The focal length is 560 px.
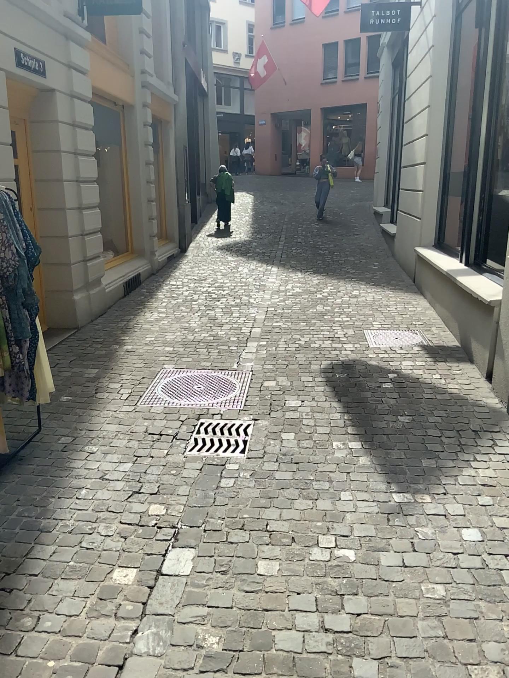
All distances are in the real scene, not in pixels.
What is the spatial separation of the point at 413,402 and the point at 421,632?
90.4 inches

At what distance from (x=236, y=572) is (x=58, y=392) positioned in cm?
253

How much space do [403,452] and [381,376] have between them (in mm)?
1392

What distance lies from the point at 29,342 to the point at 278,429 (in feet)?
5.48

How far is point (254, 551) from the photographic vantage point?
2494mm

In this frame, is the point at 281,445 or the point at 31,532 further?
the point at 281,445

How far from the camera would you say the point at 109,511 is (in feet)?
9.20

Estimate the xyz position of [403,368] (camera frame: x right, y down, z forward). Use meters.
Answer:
(1.30, 0.32, 4.90)

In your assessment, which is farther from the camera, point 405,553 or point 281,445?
point 281,445

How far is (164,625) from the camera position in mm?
2064

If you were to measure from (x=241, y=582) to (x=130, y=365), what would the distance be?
2823 millimetres

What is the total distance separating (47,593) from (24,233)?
1962 mm

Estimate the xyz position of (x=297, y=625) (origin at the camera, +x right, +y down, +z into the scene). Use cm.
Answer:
(16, 108, 207)

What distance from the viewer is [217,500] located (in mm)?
2916

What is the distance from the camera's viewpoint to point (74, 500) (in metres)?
2.90

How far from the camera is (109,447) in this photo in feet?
11.6

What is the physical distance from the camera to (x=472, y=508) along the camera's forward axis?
2.80 meters

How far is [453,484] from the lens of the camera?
3.02 metres

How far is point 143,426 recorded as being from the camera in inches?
151

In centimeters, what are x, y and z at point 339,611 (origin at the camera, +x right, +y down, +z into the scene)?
(32, 106, 213)
